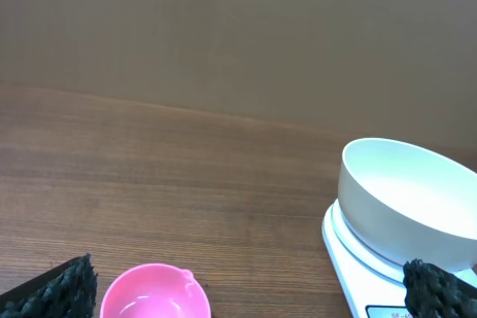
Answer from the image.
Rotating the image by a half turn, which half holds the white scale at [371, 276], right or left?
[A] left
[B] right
A

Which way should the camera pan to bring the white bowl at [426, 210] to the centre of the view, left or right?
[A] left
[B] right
B

